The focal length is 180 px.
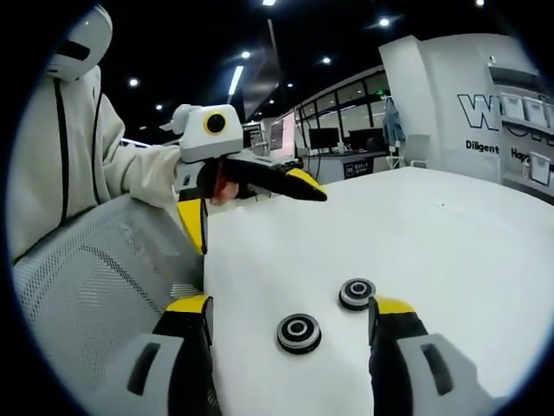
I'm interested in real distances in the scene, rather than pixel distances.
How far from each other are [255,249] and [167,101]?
14.124ft

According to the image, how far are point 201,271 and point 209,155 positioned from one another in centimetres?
23.0

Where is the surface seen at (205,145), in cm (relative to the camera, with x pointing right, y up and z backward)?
(-9.1, 7.6, -18.2)

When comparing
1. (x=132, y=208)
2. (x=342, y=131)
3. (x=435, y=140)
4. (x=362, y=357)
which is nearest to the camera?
(x=362, y=357)

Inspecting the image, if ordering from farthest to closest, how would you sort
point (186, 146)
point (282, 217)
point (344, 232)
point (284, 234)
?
point (282, 217), point (284, 234), point (344, 232), point (186, 146)

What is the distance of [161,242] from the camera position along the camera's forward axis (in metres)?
0.260

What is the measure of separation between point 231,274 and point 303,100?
5337 millimetres

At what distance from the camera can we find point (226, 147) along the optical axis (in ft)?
0.660

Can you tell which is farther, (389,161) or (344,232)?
(389,161)

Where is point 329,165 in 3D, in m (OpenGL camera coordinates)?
(0.557, 0.619, -2.285)

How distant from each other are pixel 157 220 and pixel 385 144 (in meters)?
2.767

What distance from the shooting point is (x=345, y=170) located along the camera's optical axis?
214.7 cm

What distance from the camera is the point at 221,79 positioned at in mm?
2724

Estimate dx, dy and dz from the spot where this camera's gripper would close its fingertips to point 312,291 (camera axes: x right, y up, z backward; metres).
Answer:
(0.029, -0.041, -0.096)

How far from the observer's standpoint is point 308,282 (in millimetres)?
240

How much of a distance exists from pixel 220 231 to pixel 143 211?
233 millimetres

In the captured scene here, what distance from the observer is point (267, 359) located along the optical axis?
13.5cm

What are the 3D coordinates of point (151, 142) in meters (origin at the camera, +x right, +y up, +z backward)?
(-4.233, 2.204, -4.293)

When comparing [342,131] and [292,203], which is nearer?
[292,203]

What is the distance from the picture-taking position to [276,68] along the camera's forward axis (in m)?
0.516

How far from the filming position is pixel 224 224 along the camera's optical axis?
506 millimetres

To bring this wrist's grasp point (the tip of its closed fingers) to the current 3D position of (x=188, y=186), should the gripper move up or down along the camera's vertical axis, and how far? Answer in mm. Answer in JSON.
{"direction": "up", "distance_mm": 87}

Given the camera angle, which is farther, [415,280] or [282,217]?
[282,217]

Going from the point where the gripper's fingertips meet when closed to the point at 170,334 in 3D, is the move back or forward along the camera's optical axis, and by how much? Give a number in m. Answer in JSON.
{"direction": "back", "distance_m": 0.045}

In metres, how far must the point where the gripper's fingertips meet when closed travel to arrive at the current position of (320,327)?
0.079

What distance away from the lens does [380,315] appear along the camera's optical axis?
10.9 cm

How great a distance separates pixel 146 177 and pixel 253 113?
79.6 centimetres
